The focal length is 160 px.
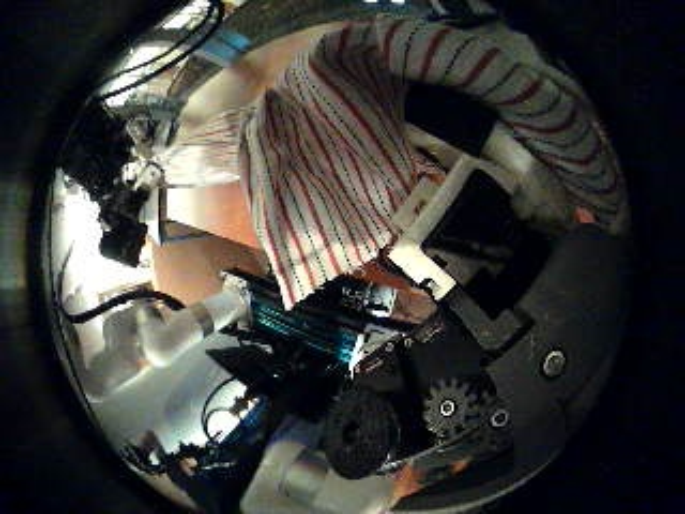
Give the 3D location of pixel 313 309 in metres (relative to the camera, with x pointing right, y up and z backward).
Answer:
(-0.055, -0.132, -0.364)

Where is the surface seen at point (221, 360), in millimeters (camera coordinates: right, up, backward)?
(-312, -292, -322)

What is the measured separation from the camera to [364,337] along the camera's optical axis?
32.4cm

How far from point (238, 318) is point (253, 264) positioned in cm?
100.0

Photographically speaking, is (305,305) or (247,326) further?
(247,326)

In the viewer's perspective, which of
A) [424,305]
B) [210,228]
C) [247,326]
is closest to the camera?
[210,228]

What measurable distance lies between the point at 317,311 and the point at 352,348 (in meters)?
0.121

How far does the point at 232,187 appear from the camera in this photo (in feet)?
1.026

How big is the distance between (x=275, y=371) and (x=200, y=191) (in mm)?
533

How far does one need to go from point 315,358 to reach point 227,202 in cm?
46.4

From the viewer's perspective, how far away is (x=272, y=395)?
0.848 feet

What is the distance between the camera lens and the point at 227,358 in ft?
1.145

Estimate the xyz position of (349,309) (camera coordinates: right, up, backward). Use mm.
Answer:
(30, -131, -363)

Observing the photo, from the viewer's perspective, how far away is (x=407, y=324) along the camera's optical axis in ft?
1.058

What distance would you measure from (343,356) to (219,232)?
1.470 ft

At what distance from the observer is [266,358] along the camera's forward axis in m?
0.447

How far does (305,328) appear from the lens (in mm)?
387

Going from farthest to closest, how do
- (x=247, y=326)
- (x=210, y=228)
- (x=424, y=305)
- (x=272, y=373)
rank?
(x=424, y=305) → (x=247, y=326) → (x=210, y=228) → (x=272, y=373)

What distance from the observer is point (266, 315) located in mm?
427

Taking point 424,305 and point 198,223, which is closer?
point 198,223

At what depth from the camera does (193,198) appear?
388 mm

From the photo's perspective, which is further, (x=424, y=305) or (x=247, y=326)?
(x=424, y=305)

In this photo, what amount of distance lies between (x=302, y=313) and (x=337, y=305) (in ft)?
0.288
